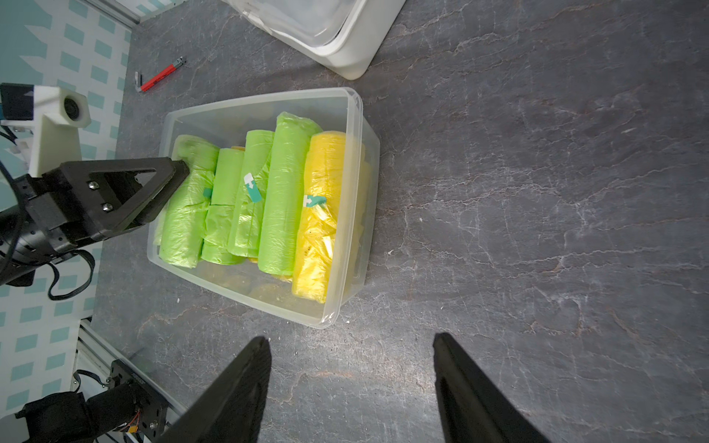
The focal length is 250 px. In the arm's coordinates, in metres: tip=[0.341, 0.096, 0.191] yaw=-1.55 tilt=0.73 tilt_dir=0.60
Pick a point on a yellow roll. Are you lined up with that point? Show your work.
Yellow roll: pixel (326, 154)
Where the gripper would land if lowered vertically: (427, 288)
Offset right in the image ≈ -0.068 m
Offset up in the image ≈ 0.113 m
Image right, in the arm's axes = (cos(yaw), sin(yaw)) = (cos(-1.55), sin(-1.55)) = (0.021, -1.000)
Image up, in the arm's axes = (-sin(yaw), cos(yaw)) = (1.000, 0.021)
Move = offset right × image right + offset up × image up = -0.068 × (0.021, -1.000) + 0.113 × (1.000, 0.021) = (0.112, 0.070) m
Goal = tip + move = (0.341, 0.096) + (0.112, 0.070) = (0.453, 0.166) m
Length of the move = √(0.112² + 0.070²) = 0.132 m
Lined up (within 0.02 m)? 0.132 ≥ 0.02, so no
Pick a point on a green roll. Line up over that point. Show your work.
Green roll: pixel (296, 128)
Where the gripper would land if lowered vertically: (427, 288)
Offset right in the image ≈ -0.103 m
Offset up in the image ≈ 0.144 m
Image right, in the arm's axes = (cos(yaw), sin(yaw)) = (cos(-1.55), sin(-1.55)) = (0.021, -1.000)
Image up, in the arm's axes = (-sin(yaw), cos(yaw)) = (1.000, 0.021)
Move = offset right × image right + offset up × image up = -0.103 × (0.021, -1.000) + 0.144 × (1.000, 0.021) = (0.142, 0.106) m
Goal = tip + move = (0.341, 0.096) + (0.142, 0.106) = (0.483, 0.202) m
Length of the move = √(0.142² + 0.106²) = 0.177 m
Lined up already (within 0.02 m)? 0.177 ≥ 0.02, so no
